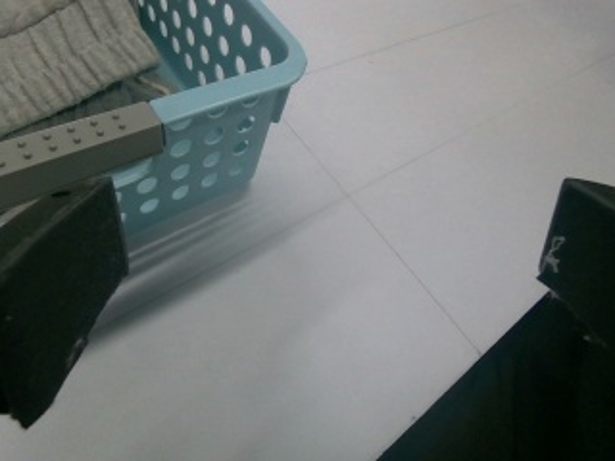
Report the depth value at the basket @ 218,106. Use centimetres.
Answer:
about 13.5 centimetres
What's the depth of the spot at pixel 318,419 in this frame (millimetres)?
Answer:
about 169 millimetres
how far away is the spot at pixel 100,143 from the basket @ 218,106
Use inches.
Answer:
about 1.5 inches
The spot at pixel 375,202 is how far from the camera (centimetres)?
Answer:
about 23.6 centimetres
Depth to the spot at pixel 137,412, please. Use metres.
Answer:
about 0.154 metres
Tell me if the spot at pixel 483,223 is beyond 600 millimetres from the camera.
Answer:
no
